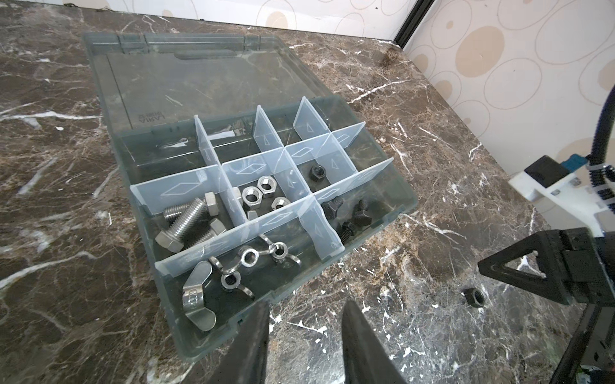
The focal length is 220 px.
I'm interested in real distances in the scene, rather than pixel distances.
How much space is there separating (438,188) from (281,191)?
0.30 metres

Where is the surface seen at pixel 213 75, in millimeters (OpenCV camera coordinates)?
(-145, -173, 343)

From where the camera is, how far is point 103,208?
0.21 m

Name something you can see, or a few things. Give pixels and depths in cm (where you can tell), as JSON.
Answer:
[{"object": "smoky-grey organiser box", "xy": [217, 340], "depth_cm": 15.5}, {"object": "clear lid", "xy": [186, 84]}]

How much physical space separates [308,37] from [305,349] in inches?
22.04

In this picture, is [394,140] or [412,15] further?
[412,15]

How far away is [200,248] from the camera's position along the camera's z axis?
0.562 ft

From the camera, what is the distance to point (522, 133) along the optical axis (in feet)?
1.70

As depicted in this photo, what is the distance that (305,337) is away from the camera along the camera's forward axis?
8.52 inches

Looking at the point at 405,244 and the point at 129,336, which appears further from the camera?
the point at 405,244

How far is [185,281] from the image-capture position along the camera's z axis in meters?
0.20

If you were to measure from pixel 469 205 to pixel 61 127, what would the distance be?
602 mm

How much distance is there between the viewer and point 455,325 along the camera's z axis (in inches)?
10.88

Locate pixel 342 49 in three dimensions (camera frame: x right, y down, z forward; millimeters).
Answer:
(92, -323, 525)

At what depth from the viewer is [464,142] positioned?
0.50m

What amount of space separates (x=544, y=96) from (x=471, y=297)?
1.598 ft

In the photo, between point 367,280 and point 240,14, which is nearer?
point 367,280

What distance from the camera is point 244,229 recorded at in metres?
0.20
